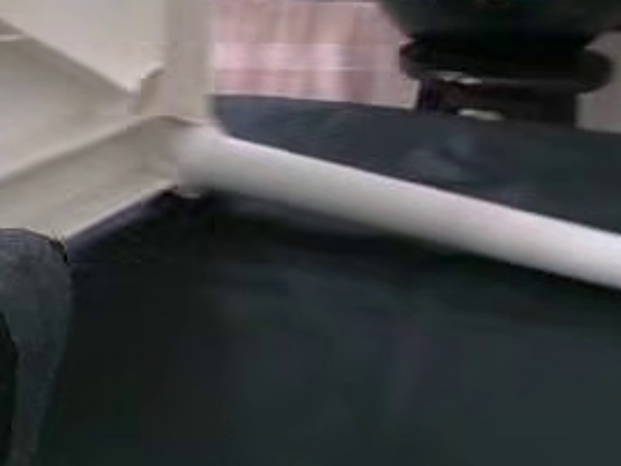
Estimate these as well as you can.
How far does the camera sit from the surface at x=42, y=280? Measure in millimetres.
about 92 mm
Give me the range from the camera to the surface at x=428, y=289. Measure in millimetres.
about 560 mm
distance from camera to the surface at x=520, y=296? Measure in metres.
about 0.555 m
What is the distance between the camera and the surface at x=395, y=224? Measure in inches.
about 24.6 in
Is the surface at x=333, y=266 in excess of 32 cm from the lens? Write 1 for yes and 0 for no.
1
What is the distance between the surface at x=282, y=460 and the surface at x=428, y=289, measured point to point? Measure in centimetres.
about 17.6 cm
